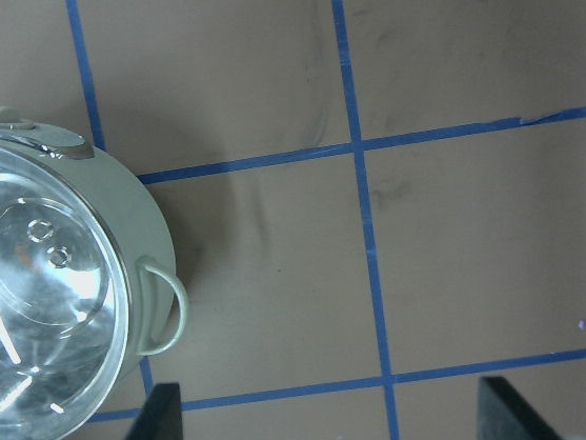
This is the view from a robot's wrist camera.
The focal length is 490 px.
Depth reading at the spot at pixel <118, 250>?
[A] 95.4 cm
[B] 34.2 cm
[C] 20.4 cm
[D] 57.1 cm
[B] 34.2 cm
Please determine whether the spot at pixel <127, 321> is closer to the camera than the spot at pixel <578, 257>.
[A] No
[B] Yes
[B] Yes
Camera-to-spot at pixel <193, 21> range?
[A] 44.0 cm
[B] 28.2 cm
[A] 44.0 cm
